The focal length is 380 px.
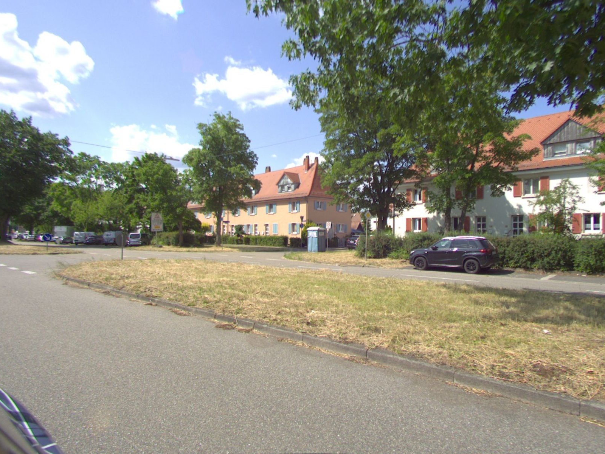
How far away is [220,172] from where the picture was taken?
121 ft

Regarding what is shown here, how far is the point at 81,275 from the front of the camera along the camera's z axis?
45.3ft

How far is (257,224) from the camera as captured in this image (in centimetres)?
5538

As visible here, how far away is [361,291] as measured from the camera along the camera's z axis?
9.18 m

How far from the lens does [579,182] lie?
25.6 m

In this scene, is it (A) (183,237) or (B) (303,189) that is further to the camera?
(B) (303,189)

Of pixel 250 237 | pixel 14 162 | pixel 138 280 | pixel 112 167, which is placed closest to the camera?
pixel 138 280

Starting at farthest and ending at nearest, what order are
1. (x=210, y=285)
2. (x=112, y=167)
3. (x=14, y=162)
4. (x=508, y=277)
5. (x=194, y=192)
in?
1. (x=112, y=167)
2. (x=14, y=162)
3. (x=194, y=192)
4. (x=508, y=277)
5. (x=210, y=285)

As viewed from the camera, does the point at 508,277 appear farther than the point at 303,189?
No

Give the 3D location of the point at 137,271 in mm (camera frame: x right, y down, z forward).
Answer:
(-6551, 1701, 15313)

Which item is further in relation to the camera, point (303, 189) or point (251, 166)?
point (303, 189)

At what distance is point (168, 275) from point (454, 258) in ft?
40.1

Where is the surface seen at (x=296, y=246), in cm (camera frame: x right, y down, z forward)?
(-65, 226, 4397)

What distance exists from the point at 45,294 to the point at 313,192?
1554 inches

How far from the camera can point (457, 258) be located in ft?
55.9

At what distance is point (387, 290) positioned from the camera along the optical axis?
9.26m

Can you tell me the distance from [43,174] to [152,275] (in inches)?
1722

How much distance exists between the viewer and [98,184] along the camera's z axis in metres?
75.1

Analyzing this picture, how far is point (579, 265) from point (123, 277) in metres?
18.0

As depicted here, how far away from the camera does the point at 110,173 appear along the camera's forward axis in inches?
2969

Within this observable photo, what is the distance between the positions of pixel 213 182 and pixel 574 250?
97.0 ft

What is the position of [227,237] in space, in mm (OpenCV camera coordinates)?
(-12060, 1619, 61845)

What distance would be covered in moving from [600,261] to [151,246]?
151 ft
